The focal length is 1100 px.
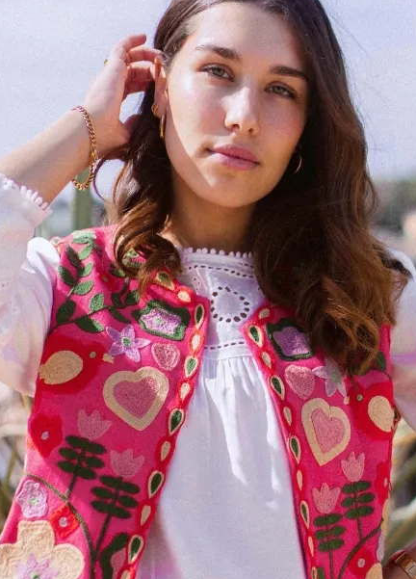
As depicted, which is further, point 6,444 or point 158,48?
point 6,444

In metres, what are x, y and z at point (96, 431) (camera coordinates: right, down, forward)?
(-0.13, 0.17, 1.30)

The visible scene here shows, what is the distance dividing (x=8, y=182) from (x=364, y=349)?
0.48 metres

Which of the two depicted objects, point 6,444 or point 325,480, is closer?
point 325,480

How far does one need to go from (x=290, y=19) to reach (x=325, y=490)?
0.59m

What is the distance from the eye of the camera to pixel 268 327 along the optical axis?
1397 mm

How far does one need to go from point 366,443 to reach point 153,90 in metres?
0.56

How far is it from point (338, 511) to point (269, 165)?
1.44 ft

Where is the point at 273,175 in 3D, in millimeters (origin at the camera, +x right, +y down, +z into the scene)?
(84, -144, 1424)

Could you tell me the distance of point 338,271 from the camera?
143cm

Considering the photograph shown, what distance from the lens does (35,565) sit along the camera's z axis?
4.21 ft

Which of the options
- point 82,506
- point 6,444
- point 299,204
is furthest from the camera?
point 6,444

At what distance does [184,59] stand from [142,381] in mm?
419

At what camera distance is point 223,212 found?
1495 mm

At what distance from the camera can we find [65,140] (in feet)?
4.53

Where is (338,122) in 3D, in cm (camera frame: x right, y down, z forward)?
(17, -22, 146)

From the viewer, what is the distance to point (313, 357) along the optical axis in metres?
1.38

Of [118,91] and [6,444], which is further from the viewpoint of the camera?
[6,444]

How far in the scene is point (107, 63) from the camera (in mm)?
1484

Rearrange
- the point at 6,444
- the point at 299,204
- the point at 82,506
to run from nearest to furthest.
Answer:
the point at 82,506 → the point at 299,204 → the point at 6,444

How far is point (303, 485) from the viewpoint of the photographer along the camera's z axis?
50.7 inches

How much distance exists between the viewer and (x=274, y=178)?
4.70 ft

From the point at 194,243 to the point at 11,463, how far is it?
3.61 feet
